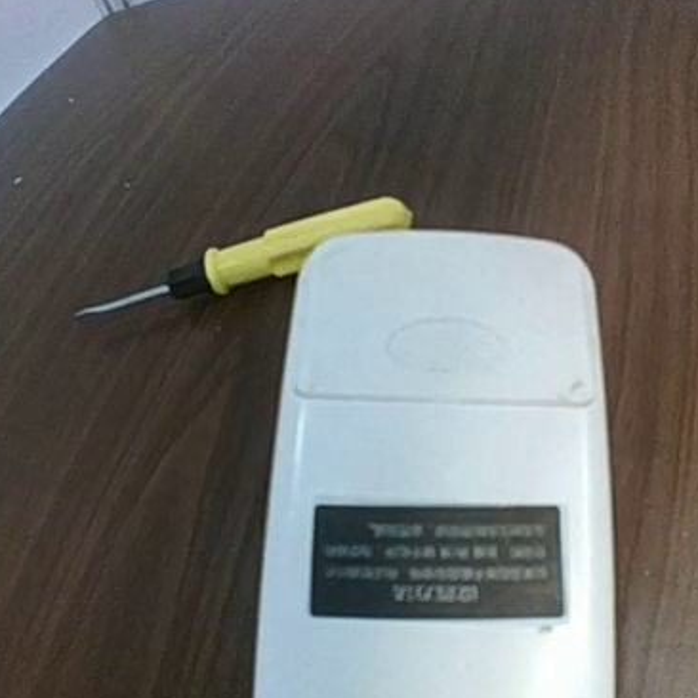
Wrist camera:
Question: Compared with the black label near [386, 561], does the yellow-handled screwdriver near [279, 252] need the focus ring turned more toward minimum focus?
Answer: No.

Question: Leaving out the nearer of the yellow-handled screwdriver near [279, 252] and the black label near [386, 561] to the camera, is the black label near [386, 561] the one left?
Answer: No.

